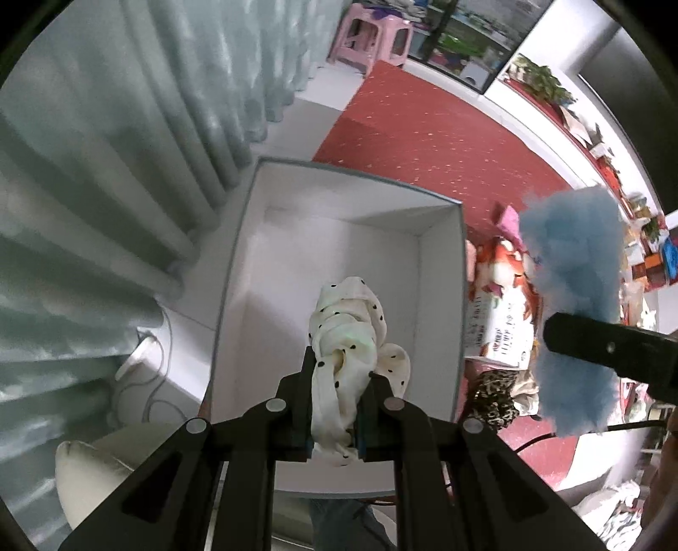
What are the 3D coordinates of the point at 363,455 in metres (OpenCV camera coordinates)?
(0.010, 0.051, 0.069)

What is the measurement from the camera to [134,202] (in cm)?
42.1

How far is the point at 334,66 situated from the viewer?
1106mm

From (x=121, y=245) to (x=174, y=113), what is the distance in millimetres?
312

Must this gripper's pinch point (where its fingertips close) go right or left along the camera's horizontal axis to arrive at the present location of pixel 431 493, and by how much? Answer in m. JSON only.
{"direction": "right", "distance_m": 0.023}

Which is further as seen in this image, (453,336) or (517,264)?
(517,264)

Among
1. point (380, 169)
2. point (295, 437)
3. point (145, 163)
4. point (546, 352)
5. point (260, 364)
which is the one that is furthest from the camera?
point (145, 163)

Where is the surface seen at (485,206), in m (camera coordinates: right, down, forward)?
(0.250, -0.136, 0.359)

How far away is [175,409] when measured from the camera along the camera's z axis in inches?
28.07

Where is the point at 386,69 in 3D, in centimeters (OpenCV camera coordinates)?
(11.5, -46.5, 39.9)

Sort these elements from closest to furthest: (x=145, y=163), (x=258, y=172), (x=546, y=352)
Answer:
(x=546, y=352)
(x=258, y=172)
(x=145, y=163)

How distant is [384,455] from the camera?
0.223 ft

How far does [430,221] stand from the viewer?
0.279m

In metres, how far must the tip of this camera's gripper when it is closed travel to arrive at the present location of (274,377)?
0.159

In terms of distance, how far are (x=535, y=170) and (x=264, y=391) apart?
68.2 cm

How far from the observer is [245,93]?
2.085 ft

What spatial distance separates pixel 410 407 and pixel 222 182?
914 mm

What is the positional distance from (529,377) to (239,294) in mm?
374

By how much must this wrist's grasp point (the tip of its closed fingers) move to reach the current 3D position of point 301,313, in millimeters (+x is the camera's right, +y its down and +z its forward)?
(-33, -8, 151)

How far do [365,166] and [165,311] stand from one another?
0.792 m

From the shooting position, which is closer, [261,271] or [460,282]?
[460,282]

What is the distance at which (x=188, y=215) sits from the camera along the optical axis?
696 mm

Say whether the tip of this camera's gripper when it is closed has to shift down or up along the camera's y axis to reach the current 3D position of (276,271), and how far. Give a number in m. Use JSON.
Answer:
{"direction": "up", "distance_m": 0.055}

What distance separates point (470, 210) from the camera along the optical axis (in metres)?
0.351

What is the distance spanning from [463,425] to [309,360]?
0.064 meters

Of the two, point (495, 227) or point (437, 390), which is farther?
point (495, 227)

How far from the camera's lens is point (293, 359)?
27.2 centimetres
